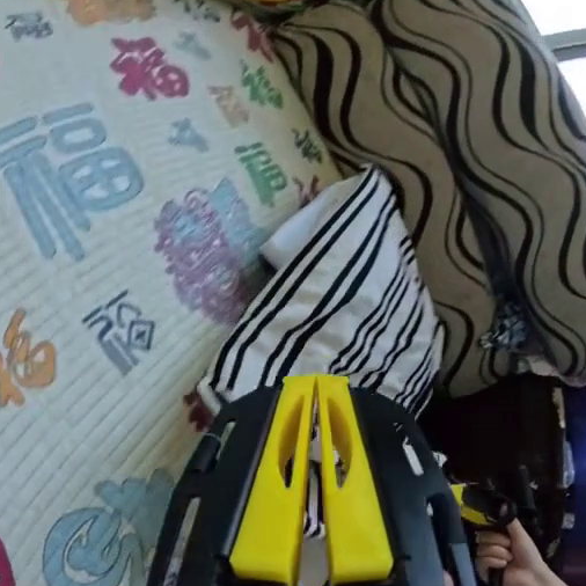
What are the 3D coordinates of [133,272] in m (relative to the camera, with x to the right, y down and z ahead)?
(-0.148, -0.024, 0.290)

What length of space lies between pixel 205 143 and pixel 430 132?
1.470ft

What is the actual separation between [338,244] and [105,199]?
0.248m

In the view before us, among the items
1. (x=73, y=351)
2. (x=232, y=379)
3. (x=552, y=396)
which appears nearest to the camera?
(x=73, y=351)

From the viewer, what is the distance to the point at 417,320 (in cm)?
46.0

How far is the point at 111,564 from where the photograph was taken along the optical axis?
18.5 cm

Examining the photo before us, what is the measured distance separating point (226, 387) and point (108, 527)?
0.547 ft

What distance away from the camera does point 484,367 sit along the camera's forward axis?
2.292 feet

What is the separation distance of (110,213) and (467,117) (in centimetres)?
62.9

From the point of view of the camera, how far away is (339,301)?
362mm

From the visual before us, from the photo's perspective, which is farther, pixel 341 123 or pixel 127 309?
pixel 341 123

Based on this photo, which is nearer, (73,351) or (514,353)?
(73,351)

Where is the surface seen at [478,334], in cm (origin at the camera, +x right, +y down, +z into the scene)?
(42.9, 8.0, 67.5)

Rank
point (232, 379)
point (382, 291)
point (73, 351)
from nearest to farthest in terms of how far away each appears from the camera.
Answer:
point (73, 351), point (232, 379), point (382, 291)

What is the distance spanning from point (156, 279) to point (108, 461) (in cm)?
17.2

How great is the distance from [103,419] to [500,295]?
786mm

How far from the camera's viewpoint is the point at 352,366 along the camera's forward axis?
0.387 metres

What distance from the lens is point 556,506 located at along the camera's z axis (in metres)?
0.405

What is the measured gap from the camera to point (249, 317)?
33.2cm

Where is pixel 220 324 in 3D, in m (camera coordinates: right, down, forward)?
(-0.079, 0.033, 0.349)

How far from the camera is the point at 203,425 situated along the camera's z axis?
0.297 metres

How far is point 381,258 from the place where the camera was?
1.357 ft

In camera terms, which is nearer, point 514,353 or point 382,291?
point 382,291
